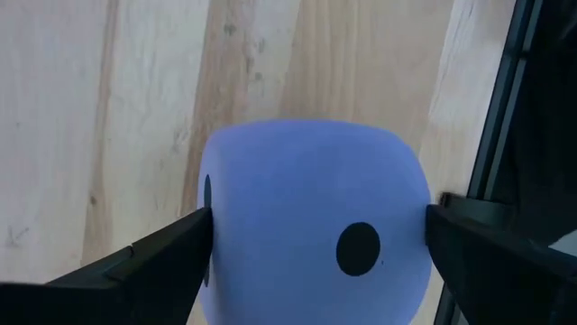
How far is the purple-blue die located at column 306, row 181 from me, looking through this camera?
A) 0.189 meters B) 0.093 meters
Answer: B)
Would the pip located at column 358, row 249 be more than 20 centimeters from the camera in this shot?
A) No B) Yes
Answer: A)
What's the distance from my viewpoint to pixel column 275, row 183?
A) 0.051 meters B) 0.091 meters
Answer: B)
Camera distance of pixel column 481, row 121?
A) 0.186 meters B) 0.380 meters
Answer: A)
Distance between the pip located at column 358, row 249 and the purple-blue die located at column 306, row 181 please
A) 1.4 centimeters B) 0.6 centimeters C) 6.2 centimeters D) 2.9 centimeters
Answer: D)
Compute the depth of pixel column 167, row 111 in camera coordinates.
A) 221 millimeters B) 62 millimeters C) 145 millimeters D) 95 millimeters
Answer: C)
